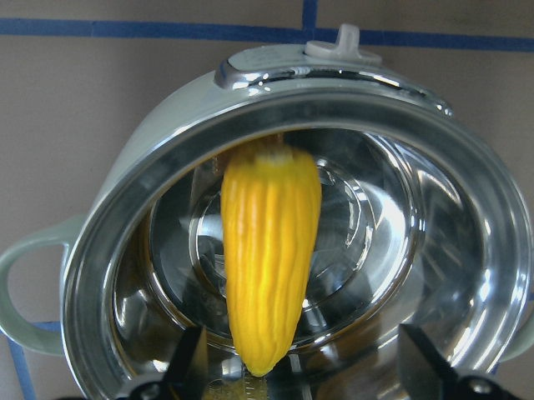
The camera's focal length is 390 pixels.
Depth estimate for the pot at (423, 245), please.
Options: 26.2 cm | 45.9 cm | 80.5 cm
26.2 cm
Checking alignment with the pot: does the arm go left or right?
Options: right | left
right
